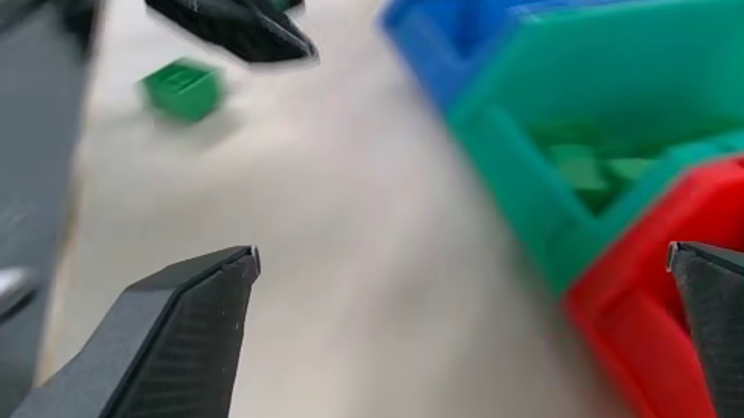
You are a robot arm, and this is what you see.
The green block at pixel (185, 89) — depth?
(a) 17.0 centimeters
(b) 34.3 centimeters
(b)
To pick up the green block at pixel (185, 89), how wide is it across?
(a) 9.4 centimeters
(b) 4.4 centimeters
(b)
